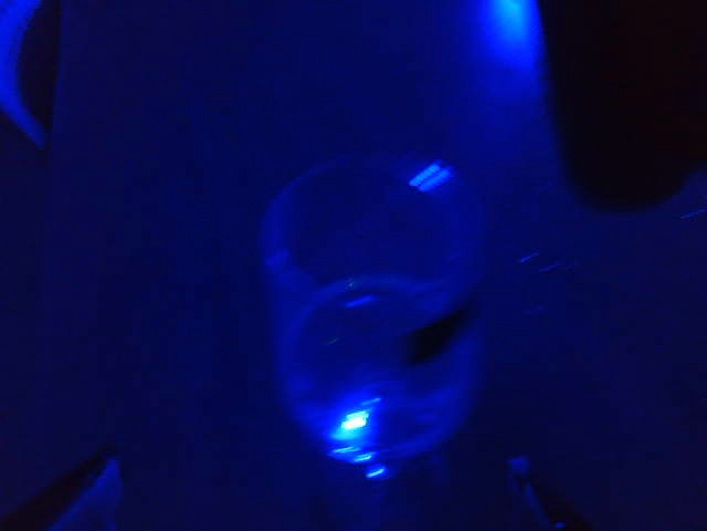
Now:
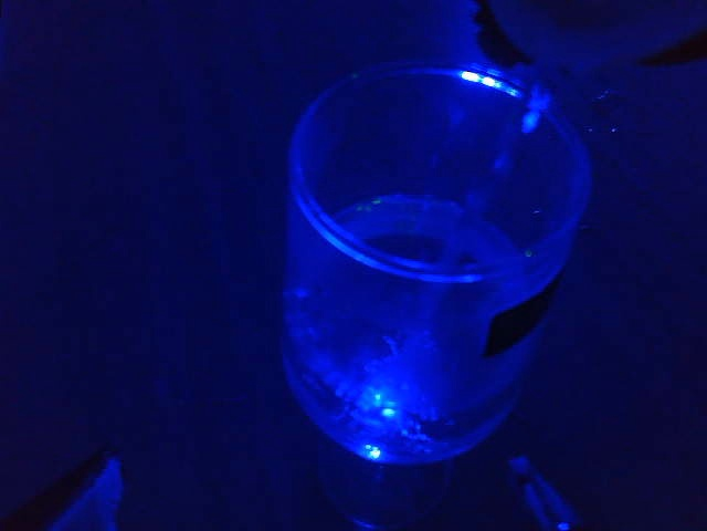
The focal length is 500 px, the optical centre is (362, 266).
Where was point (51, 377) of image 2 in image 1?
[93, 409]
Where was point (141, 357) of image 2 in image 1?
[171, 391]
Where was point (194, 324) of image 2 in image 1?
[217, 361]
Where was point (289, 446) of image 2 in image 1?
[298, 470]
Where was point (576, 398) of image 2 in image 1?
[558, 426]
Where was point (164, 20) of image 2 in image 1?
[196, 95]
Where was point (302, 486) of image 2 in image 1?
[308, 505]
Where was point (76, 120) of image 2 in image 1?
[120, 184]
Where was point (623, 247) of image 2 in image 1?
[605, 287]
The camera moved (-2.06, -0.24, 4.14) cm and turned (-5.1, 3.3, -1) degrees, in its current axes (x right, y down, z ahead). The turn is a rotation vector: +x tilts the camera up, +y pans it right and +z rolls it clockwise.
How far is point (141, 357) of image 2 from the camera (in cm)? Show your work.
In image 1: (171, 391)
Lens distortion: small
Without the rotation = (171, 391) rotated by (5.1, -3.3, 1) degrees = (139, 343)
Shift in y = 343 − 357 = -14 px
Pixels from centre = 343 − 266 = 77 px
Depth = (focal length × move down − pixels from centre × move ahead) ÷ shift = (500 × (-0.24) − 77 × 4.14) ÷ (-14) = (-120 − 318.78) ÷ (-14) = -438.78 ÷ (-14) = 31.3 cm
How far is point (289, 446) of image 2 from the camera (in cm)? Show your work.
In image 1: (298, 470)
Lens distortion: small
Without the rotation = (298, 470) rotated by (5.1, -3.3, 1) degrees = (268, 420)
Shift in y = 420 − 446 = -26 px
Pixels from centre = 420 − 266 = 154 px
Depth = (focal length × move down − pixels from centre × move ahead) ÷ shift = (500 × (-0.24) − 154 × 4.14) ÷ (-26) = (-120 − 637.56) ÷ (-26) = -757.56 ÷ (-26) = 29.1 cm
